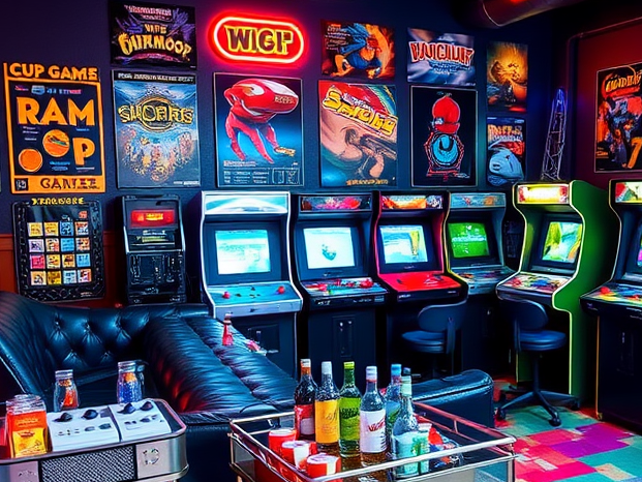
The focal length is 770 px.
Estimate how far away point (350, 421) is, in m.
2.289
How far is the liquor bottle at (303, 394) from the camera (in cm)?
233.0
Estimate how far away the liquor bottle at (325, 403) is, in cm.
222.5
